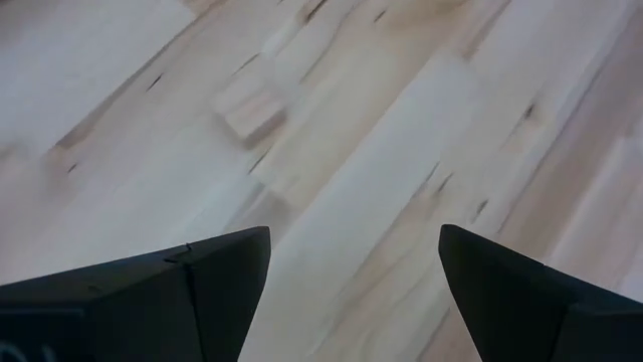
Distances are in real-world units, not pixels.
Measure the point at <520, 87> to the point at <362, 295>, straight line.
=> 17.3 centimetres
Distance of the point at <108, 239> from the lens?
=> 17.2 centimetres
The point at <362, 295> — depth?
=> 17.8 centimetres
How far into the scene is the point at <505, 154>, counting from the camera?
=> 20.6 centimetres
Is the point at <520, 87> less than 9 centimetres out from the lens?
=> no
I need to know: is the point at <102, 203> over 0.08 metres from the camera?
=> yes
